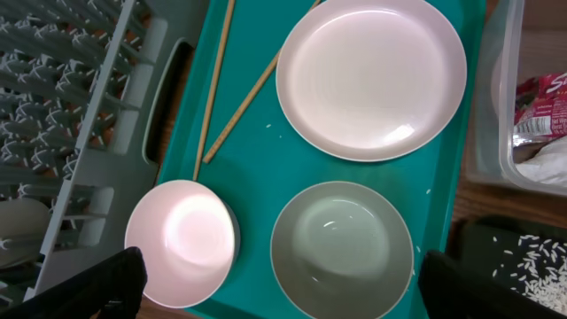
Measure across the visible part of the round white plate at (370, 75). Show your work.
True size ≈ 18.3 cm
Edge pixels: (276, 80), (465, 80)
Size in the image = 465 - 276 = 189 px
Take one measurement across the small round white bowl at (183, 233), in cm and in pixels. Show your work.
True size ≈ 11.7 cm
Edge pixels: (161, 184), (206, 298)
Size in the image = √((206 - 161)² + (298 - 184)²) = 123 px
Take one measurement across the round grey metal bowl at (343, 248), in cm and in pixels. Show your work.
True size ≈ 12.3 cm
Edge pixels: (271, 249), (412, 249)
Size in the image = 412 - 271 = 141 px
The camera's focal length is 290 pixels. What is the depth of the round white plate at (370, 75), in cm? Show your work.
Distance from the camera = focal length · true size / size in the image = 290 · 18.3 / 189 = 28.1 cm
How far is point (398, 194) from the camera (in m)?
0.285
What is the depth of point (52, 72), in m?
0.388
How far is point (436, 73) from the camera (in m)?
0.281
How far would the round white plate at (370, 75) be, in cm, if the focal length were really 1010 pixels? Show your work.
Distance from the camera = focal length · true size / size in the image = 1010 · 18.3 / 189 = 97.8 cm
